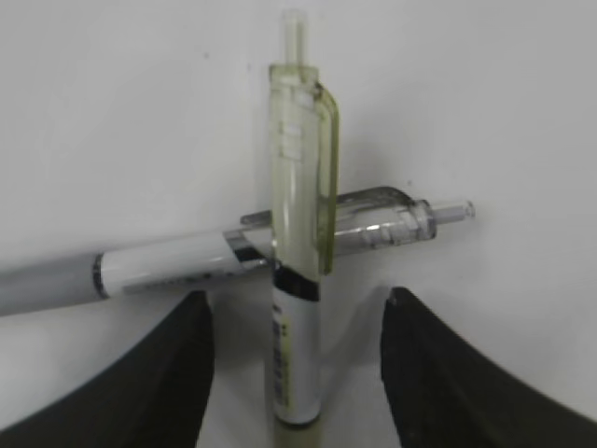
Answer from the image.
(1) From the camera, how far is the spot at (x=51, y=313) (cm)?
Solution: 12.2
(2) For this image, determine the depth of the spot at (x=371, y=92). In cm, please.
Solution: 12.3
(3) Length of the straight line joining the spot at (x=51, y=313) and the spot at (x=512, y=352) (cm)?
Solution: 12.7
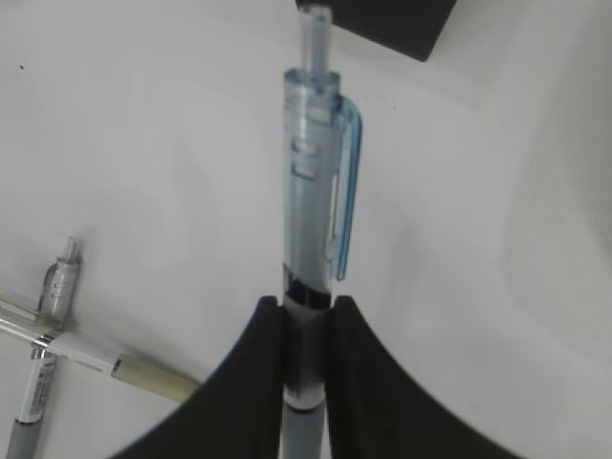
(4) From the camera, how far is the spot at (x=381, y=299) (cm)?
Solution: 23.4
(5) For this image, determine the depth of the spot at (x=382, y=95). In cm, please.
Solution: 23.6
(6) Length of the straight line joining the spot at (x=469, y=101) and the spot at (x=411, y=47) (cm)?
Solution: 3.9
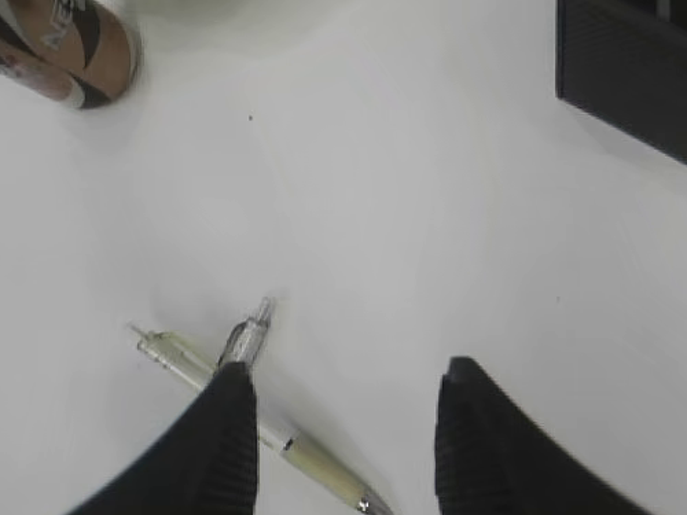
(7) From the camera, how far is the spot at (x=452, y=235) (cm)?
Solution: 30.7
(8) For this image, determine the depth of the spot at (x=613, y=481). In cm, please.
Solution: 27.5
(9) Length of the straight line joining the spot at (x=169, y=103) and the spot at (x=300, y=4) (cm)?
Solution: 8.7
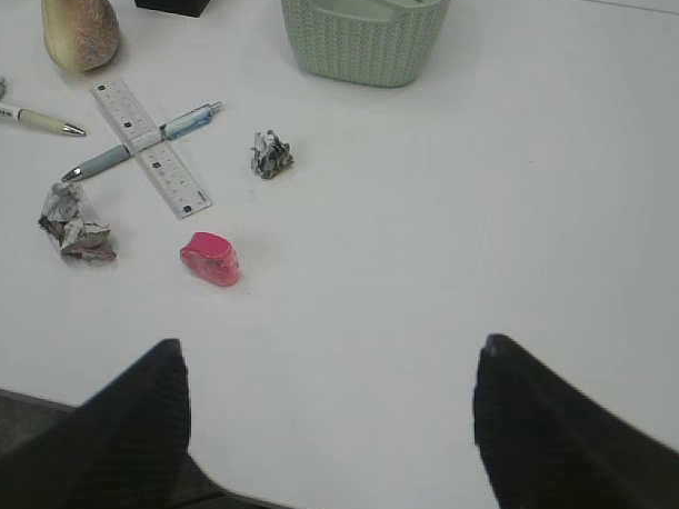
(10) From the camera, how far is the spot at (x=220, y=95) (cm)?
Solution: 50.6
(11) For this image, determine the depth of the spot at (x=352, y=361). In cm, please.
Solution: 36.0
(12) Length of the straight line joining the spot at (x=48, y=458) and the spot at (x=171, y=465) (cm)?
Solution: 3.5
